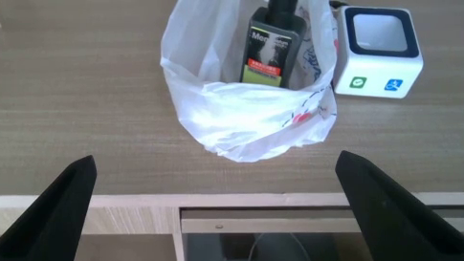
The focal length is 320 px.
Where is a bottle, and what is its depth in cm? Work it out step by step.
Pixel: (277, 28)
Edge pixels: (247, 37), (299, 46)
Size in pixels = √((299 − 247)² + (46 − 37)²) = 53 px
True size ≈ 5.9 cm
Depth = focal length × true size ÷ size in pixels = 320 × 5.9 ÷ 53 = 35.6 cm
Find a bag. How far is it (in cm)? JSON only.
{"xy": [250, 119], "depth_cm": 31.8}
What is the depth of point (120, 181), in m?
0.35
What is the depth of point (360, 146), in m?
0.38
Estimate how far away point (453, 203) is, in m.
0.36
